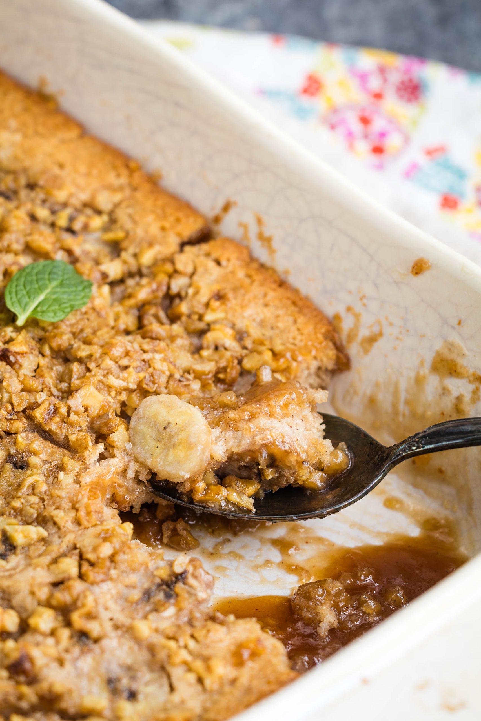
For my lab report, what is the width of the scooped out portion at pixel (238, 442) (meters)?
0.04m
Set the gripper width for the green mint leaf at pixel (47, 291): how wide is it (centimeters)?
2cm
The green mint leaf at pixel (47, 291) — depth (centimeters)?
33cm
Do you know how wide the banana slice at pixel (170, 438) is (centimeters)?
3cm
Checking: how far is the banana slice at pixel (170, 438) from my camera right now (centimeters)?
30cm
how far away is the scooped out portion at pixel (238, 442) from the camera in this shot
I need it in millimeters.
307mm
